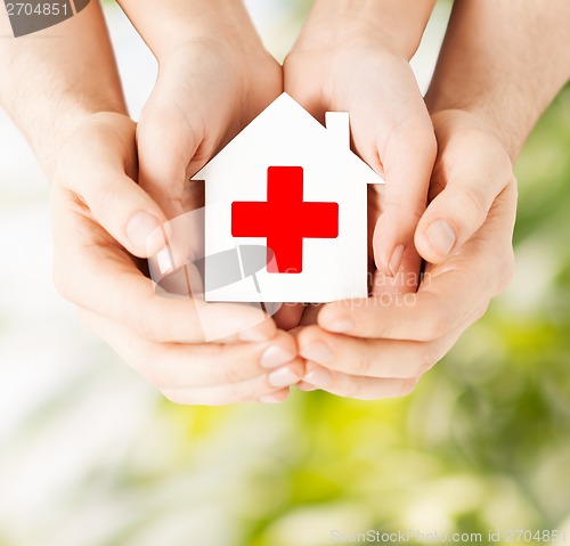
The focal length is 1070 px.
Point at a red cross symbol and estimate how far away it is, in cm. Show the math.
Location: (284, 219)
Edges: (235, 201), (335, 237)
Size in pixels = sqrt((335 - 235)^2 + (237 - 201)^2) = 106 px
Actual size ≈ 5.3 cm
Distance = focal length * actual size / size in pixels = 1070 * 5.3 / 106 = 53.5 cm
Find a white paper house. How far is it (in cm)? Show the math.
Location: (288, 210)
Edges: (286, 301), (291, 98)
Size in pixels = sqrt((291 - 286)^2 + (301 - 98)^2) = 203 px
Actual size ≈ 10.1 cm
Distance = focal length * actual size / size in pixels = 1070 * 10.1 / 203 = 53.2 cm
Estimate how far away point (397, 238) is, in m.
0.499
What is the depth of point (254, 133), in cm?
53.9
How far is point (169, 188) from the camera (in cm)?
50.8
